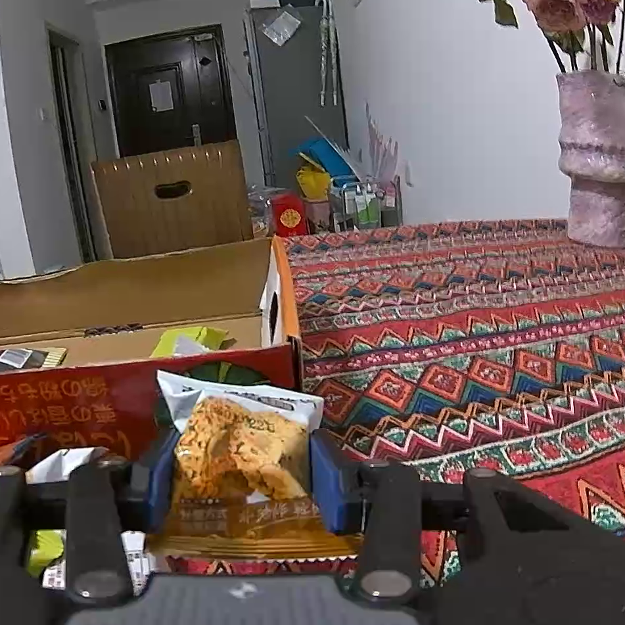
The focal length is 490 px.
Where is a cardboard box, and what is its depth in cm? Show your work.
Location: (168, 199)
Edge pixels: (102, 212), (246, 189)
Size in pixels = √((246 - 102)² + (212 - 189)²) = 146 px
Physical size ≈ 37.3 cm
Depth = focal length · physical size / size in pixels = 490 · 37.3 / 146 = 125.2 cm
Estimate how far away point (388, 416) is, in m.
0.266
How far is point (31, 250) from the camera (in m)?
2.731
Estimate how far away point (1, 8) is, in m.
2.220
